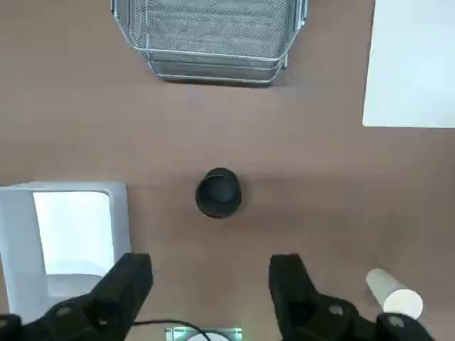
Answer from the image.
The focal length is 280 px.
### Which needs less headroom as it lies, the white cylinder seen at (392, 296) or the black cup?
The black cup is less tall.

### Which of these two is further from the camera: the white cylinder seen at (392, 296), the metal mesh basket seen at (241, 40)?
The more distant is the white cylinder.

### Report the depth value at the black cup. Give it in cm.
63.1 centimeters.

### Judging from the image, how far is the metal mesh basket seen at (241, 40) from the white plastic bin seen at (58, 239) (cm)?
Just about 61.6 centimeters.

